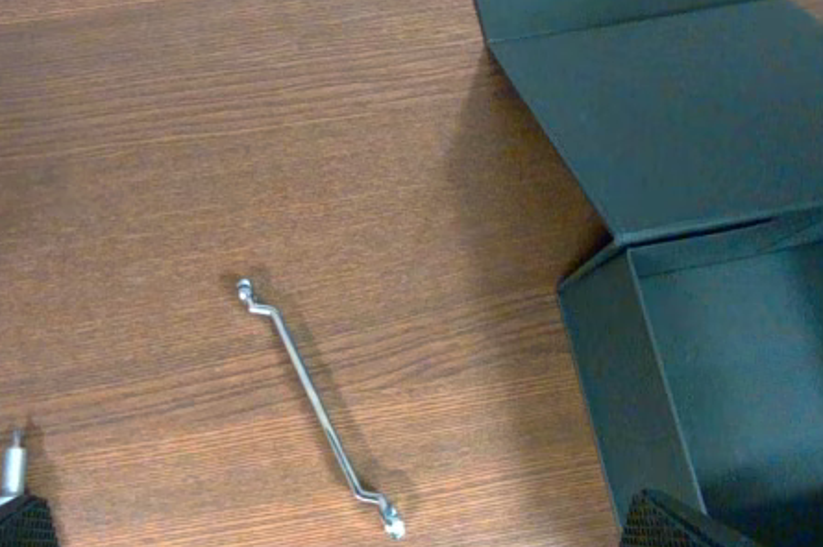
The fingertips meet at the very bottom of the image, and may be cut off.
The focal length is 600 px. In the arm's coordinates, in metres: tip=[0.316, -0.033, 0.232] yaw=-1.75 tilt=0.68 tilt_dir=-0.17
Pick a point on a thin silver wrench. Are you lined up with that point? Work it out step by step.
Thin silver wrench: at (372, 498)
Spot straight below the gripper: (343, 474)
Gap right in the image ≈ 0.015 m
Gap up in the image ≈ -0.012 m
Image right, in the arm's axes = (cos(yaw), sin(yaw)) = (cos(-1.75), sin(-1.75)) = (-0.178, -0.984)
Image up, in the arm's axes = (-sin(yaw), cos(yaw)) = (0.984, -0.178)
Move = gap right × image right + gap up × image up = 0.015 × (-0.178, -0.984) + (-0.012) × (0.984, -0.178) = (-0.014, -0.013) m
Goal = tip + move = (0.316, -0.033) + (-0.014, -0.013) = (0.302, -0.046) m
Length of the move = √((-0.014)² + (-0.013)²) = 0.019 m
Lined up (within 0.02 m)? 0.019 < 0.02, so yes
